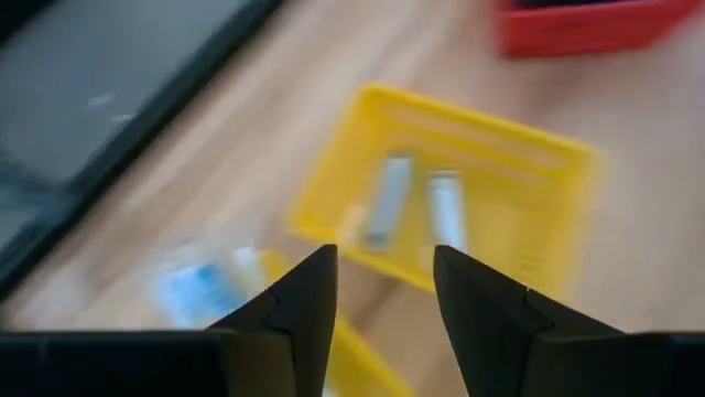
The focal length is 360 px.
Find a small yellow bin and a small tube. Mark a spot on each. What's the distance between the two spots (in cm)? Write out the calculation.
Small yellow bin: pixel (524, 169), depth ≈ 23.8 cm
Small tube: pixel (446, 200), depth ≈ 24.9 cm
Difference in the image plane ≈ 5.4 cm
Depth difference = 24.9 - 23.8 = 1.1 cm
Distance = sqrt(difference in the image plane^2 + depth difference^2) = sqrt(5.4^2 + 1.1^2) = 5.5 cm
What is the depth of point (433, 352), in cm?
23.0
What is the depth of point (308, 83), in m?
0.319
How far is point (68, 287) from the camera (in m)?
0.286
